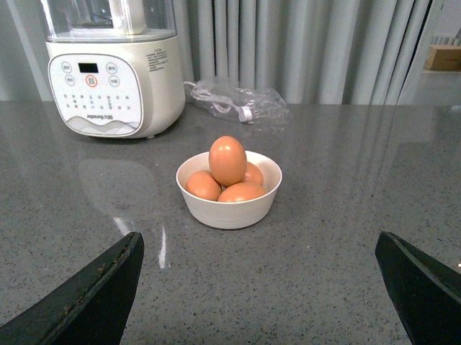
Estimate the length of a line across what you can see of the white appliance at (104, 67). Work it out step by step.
True size ~ 21.2 cm
Opposite edges: (49, 73), (179, 60)
Size in pixels = sqrt((179 - 49)**2 + (73 - 60)**2) = 131 px
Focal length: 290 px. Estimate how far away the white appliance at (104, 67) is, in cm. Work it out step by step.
Depth = focal length * true size / size in pixels = 290 * 21.2 / 131 = 46.9 cm
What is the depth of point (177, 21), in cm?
62.2
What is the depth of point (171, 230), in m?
0.312
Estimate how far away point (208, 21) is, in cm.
62.7
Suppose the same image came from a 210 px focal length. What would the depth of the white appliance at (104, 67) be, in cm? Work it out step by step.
Depth = focal length * true size / size in pixels = 210 * 21.2 / 131 = 34.0 cm
